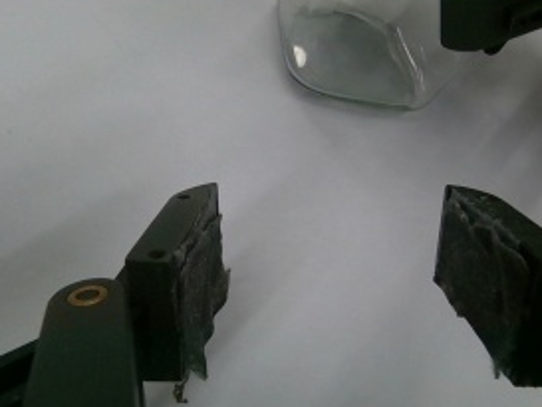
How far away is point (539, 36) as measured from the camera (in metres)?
0.273

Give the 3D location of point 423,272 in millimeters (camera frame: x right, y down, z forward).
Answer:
(57, 26, 159)

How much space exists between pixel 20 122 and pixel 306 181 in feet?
0.320

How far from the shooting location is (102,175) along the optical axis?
14.0 cm

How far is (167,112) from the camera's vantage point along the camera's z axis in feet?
0.521

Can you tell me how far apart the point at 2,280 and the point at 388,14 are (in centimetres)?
21.5

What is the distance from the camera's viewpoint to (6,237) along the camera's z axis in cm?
12.3

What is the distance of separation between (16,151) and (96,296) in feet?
0.297

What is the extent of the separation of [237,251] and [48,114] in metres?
0.077

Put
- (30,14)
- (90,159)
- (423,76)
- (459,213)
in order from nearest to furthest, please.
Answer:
1. (459,213)
2. (90,159)
3. (30,14)
4. (423,76)

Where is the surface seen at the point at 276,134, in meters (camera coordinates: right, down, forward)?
(0.002, -0.027, 0.169)

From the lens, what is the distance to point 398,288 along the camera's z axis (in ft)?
0.500

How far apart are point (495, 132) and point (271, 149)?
12.3 cm

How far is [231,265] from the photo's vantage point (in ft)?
0.454

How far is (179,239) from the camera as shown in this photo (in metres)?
0.074

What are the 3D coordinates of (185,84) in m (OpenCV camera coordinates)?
(-0.033, -0.046, 0.167)

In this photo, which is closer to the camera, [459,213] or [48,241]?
[459,213]

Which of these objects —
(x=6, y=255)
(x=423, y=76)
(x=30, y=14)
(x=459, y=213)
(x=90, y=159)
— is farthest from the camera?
(x=423, y=76)

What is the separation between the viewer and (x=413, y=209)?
172mm

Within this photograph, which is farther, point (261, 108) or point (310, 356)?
point (261, 108)

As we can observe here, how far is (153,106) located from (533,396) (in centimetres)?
17.2

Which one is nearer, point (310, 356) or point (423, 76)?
point (310, 356)

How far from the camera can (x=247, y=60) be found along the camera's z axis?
183 mm
